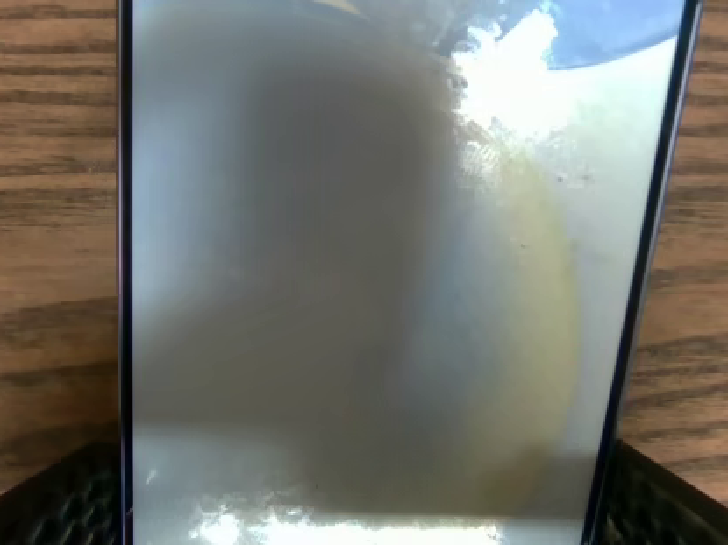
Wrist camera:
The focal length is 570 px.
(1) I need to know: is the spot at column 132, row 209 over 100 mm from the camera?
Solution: No
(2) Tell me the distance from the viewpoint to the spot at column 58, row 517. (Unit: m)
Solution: 0.072 m.
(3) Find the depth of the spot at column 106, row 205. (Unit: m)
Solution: It's about 0.085 m away.
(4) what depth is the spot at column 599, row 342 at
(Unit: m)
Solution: That's 0.084 m.
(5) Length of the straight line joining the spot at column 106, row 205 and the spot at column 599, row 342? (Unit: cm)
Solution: Roughly 7.6 cm in a straight line.
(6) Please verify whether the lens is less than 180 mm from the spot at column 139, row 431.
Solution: Yes
